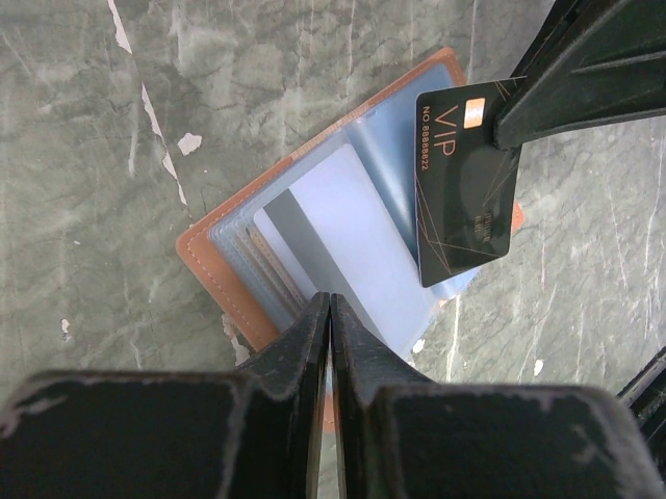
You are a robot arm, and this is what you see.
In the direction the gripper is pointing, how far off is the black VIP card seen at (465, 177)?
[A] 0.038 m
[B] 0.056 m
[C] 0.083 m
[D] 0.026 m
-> B
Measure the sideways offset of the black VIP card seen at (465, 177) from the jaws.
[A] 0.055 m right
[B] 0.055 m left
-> A
